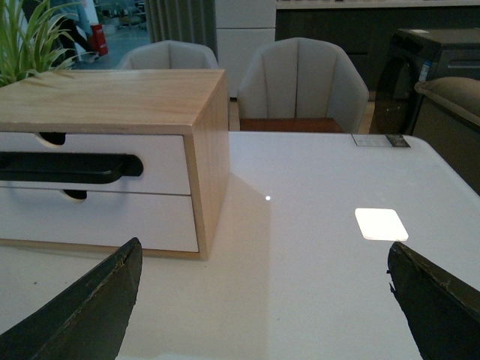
How much does the wrist need to advance for the fingertips to be even with the wooden chest @ [113, 98] (inches)?
roughly 13.2 in
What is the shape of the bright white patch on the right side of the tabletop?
The bright white patch is roughly square with rounded corners.
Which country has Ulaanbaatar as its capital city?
Mongolia
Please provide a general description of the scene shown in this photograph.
The photograph shows a pale tabletop with a wooden storage unit standing on its left side. Light upholstered chairs stand behind the table, and a green plant is visible at the upper left. Dark gripper fingers extend into view from the lower left and lower right.
Side offset from my fingertips to the wooden chest @ [113, 98] (inches)?
left by 7.2 in
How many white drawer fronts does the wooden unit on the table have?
The wooden unit has two white drawer fronts.
